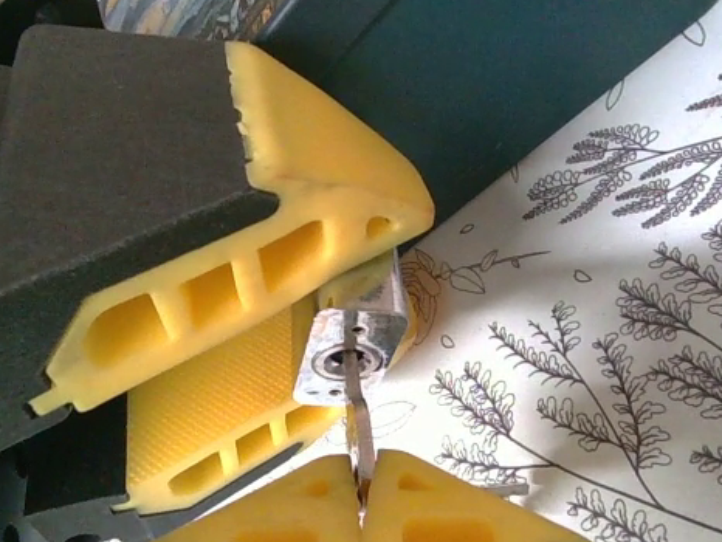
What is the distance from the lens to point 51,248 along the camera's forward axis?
6.6 cm

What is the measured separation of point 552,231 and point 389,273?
5.7cm

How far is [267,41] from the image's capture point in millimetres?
104

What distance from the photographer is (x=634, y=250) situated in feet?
0.408

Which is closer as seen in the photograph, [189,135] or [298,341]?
[189,135]

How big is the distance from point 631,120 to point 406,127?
0.050 meters

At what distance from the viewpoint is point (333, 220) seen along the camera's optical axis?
85 mm

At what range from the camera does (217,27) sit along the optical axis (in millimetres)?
118

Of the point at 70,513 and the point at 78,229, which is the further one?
the point at 70,513

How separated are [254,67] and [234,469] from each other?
0.236 feet

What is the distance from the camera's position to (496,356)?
0.141 metres

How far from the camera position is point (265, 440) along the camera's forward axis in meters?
0.115

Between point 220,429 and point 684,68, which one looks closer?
point 220,429

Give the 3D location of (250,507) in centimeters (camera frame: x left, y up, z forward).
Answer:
(1.4, -2.9, 7.5)

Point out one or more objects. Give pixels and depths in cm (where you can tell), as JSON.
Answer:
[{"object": "fern-printed desk", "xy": [657, 349], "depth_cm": 11.6}, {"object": "dark blue swirl-painted box", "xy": [535, 24], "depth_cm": 11.7}, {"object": "key", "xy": [355, 439], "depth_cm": 9.3}, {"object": "padlock", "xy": [343, 349], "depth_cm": 10.1}, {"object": "grey shackle", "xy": [397, 260]}]

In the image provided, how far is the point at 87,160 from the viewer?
0.246ft

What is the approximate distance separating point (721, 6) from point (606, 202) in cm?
4.6

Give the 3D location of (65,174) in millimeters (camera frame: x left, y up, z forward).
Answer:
(36, 12, 73)
